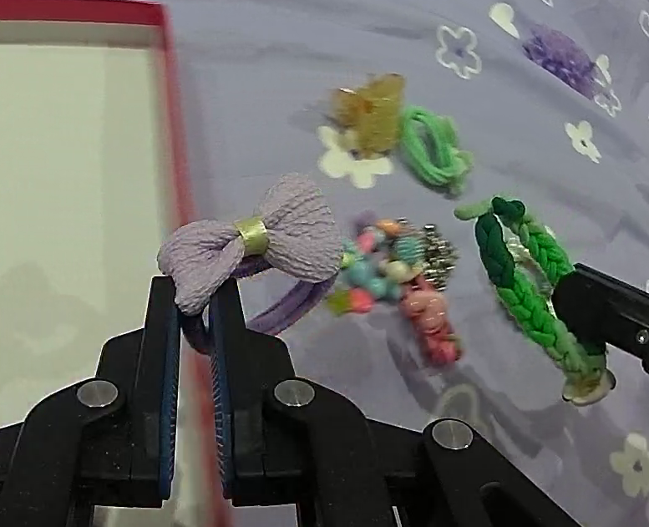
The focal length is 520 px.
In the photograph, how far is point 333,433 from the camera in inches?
3.07

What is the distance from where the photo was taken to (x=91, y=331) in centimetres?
17.4

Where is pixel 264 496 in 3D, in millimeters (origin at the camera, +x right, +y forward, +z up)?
(-7, 75, -37)

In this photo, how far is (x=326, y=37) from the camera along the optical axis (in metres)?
0.293

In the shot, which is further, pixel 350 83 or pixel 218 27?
pixel 350 83

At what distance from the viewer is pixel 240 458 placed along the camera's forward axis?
74mm

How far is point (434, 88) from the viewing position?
12.72 inches

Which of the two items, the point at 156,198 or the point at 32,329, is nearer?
the point at 32,329

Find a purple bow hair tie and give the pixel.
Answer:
(252, 253)

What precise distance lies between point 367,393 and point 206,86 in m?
0.169

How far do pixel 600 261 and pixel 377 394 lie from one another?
0.222 meters

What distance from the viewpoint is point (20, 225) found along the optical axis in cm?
17.7

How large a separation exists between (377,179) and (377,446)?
20.4 cm

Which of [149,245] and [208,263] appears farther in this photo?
[149,245]

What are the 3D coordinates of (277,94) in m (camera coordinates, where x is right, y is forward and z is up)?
(-0.023, 0.264, 0.089)

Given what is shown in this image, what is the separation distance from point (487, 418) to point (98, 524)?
0.175 meters

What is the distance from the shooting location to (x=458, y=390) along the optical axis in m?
0.237

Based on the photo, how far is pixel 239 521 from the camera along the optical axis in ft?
0.550
